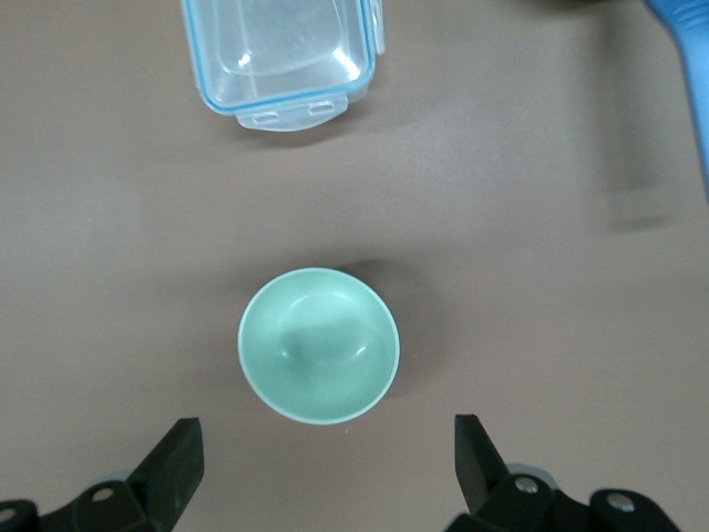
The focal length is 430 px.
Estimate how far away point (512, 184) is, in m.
0.370
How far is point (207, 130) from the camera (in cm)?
38.7
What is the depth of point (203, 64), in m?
0.320
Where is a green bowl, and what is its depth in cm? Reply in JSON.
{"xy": [318, 337], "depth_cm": 40.3}
